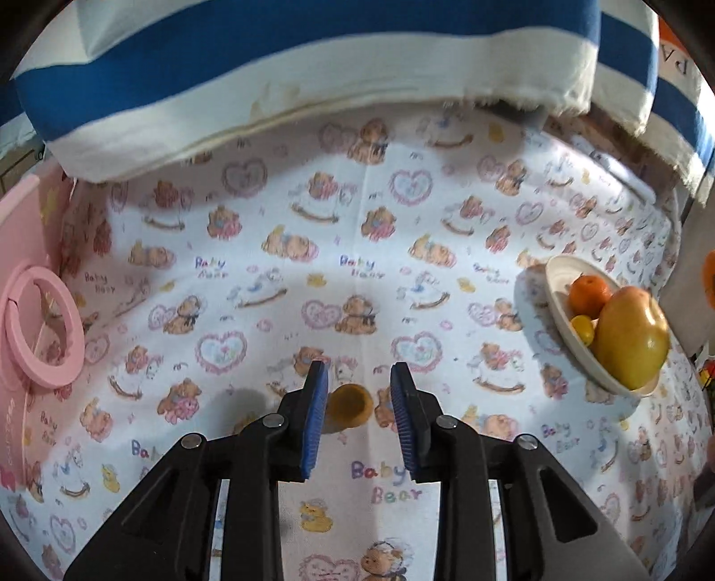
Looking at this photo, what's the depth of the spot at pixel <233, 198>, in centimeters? Somewhere near 18.7 centimeters.
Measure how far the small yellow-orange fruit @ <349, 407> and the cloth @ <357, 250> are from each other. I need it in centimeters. approx 15.6 centimeters
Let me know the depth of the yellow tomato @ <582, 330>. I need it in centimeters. 17.6 centimeters.
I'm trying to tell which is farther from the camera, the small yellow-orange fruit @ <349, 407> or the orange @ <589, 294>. The orange is the more distant one.
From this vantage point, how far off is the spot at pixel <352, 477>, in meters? Its depth is about 0.119 meters.
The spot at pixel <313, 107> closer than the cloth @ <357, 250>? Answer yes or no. Yes
